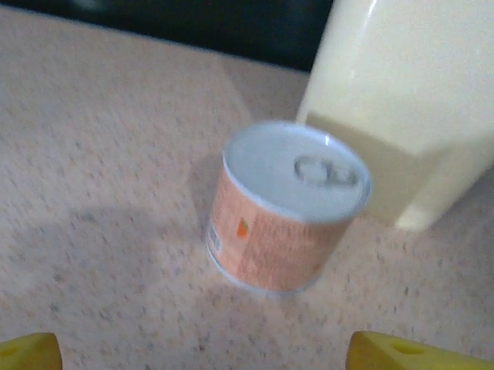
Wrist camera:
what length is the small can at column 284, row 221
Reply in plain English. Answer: Judging from the image, the small can at column 284, row 221 is about 3.8 inches long.
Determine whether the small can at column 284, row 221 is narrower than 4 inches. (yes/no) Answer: Yes
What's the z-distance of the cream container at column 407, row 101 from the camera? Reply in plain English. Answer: From the look of it, the cream container at column 407, row 101 is 7.9 inches from the camera.
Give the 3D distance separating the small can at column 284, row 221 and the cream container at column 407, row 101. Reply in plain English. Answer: Going straight from the small can at column 284, row 221 to the cream container at column 407, row 101 covers 4.3 inches.
